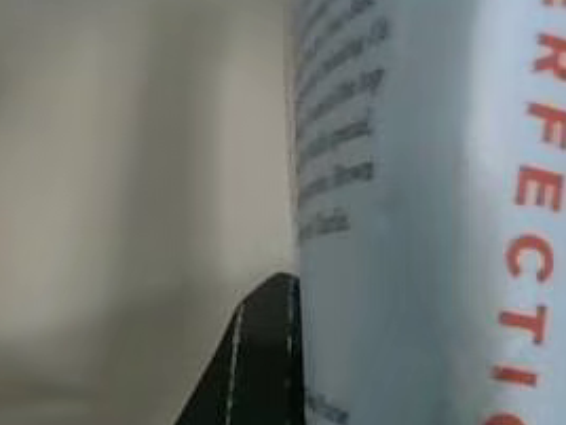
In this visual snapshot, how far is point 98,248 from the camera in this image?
0.41m

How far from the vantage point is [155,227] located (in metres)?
0.41

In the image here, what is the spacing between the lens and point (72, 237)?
417 millimetres

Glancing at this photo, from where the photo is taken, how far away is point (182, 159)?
416 mm

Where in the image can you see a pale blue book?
(453, 121)

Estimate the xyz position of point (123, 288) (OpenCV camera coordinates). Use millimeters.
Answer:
(-76, 36, 411)

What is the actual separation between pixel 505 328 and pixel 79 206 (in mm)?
377

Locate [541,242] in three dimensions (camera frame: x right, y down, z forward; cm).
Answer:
(1.9, 0.2, 6.2)

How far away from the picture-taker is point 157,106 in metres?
0.43

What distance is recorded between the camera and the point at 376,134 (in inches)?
2.62

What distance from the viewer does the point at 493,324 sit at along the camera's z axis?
0.200 ft

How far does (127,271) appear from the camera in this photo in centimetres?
41.0
